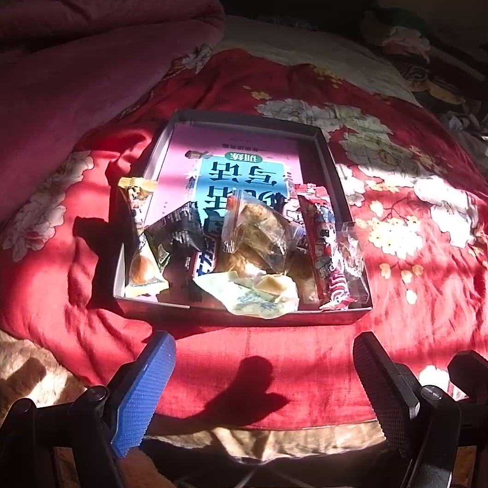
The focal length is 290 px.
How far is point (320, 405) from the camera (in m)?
0.232
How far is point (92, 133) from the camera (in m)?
0.326
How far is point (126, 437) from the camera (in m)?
0.065
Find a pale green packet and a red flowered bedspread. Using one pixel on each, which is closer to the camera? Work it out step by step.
Pale green packet: at (263, 296), depth ≈ 23.0 cm
Red flowered bedspread: at (443, 242), depth ≈ 36.0 cm
Compare the depths: 23.0 < 36.0
Closer to the camera: pale green packet
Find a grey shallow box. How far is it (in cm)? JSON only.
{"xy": [317, 163], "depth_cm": 39.4}
